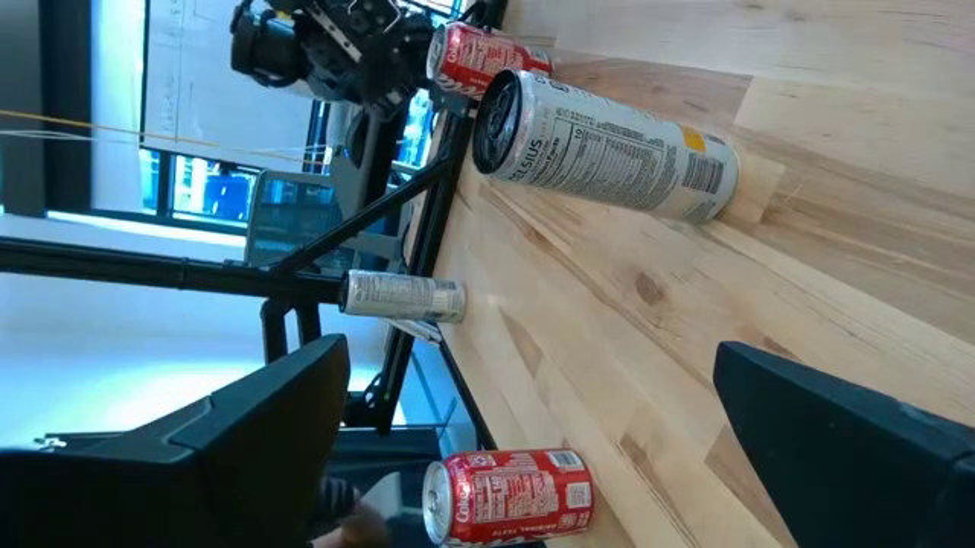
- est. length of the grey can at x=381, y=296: 16 cm
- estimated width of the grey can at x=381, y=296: 6 cm
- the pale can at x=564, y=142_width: 5 cm
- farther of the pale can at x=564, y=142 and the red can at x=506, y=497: the red can
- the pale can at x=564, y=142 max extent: 16 cm
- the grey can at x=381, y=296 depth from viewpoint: 63 cm
